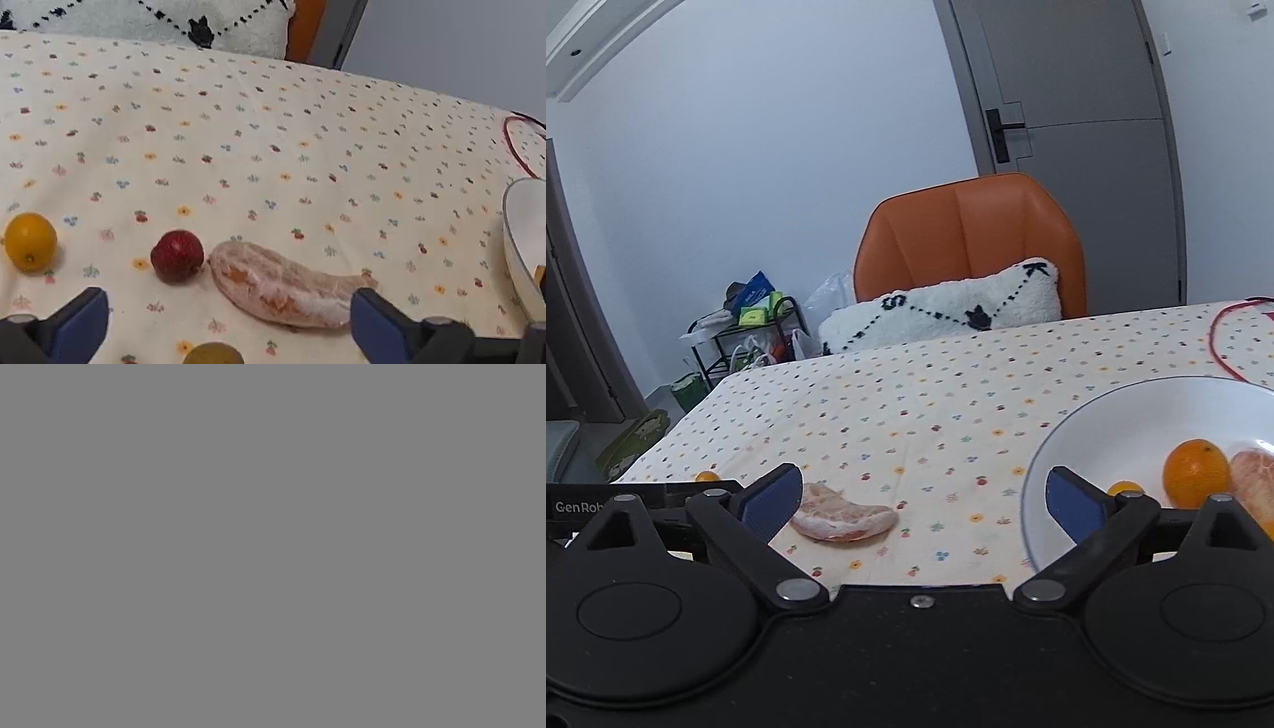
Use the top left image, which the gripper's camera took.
Out of the red fruit at 177,256 and the white cushion at 141,7, the one further from the camera is the white cushion.
